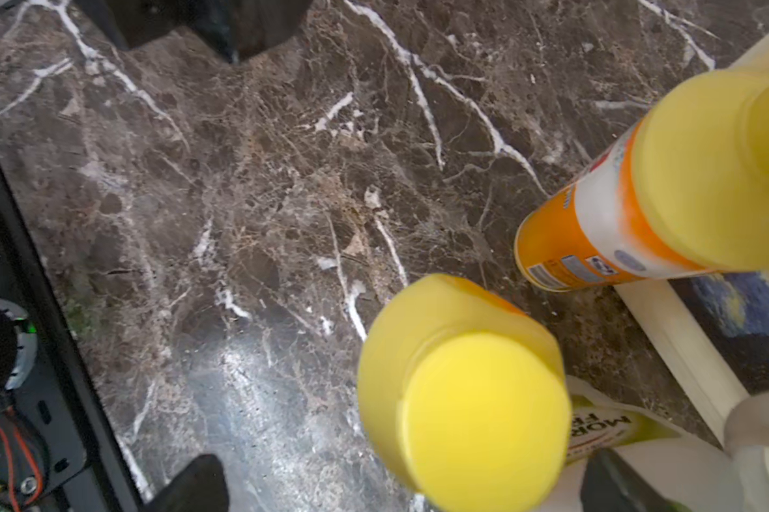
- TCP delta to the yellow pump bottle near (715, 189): 3.1 inches to the right / 1.8 inches up / 1.6 inches forward
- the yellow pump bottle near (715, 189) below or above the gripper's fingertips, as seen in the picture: above
